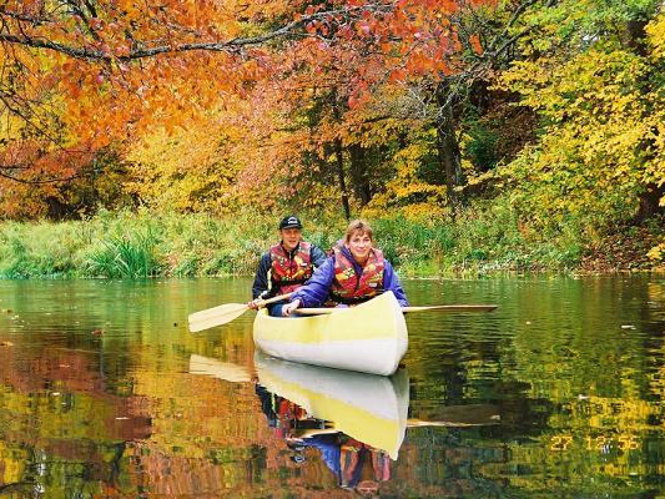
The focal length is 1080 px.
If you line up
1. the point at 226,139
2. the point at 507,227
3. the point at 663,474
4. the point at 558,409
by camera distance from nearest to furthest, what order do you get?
the point at 663,474, the point at 558,409, the point at 507,227, the point at 226,139

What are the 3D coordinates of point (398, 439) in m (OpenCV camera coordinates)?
(0.34, 0.97, 5.48)

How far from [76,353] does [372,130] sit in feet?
53.7

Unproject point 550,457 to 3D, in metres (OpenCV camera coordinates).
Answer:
(1.00, 0.95, 4.90)

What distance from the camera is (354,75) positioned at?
2315 centimetres

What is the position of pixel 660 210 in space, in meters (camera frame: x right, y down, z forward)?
(6.76, -0.81, 22.04)

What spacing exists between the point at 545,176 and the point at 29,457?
637 inches

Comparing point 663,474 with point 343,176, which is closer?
point 663,474

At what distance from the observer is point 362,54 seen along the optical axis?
59.9 feet

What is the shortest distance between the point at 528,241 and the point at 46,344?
13.9 m

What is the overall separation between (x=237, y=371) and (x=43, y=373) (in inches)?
60.7

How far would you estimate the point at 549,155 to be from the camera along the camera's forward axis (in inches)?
795

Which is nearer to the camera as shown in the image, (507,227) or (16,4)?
(16,4)

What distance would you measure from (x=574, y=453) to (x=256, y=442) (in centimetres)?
160

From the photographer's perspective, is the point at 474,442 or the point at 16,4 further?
the point at 16,4

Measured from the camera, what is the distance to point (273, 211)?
2820cm

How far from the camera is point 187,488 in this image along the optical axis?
14.7 ft

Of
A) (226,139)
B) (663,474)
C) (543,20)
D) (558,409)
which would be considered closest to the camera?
(663,474)

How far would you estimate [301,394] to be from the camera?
7.42 m

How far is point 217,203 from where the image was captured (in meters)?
30.6

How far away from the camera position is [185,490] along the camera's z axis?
444 cm

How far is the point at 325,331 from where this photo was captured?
8728 millimetres

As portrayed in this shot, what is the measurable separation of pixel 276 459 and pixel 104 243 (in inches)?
910
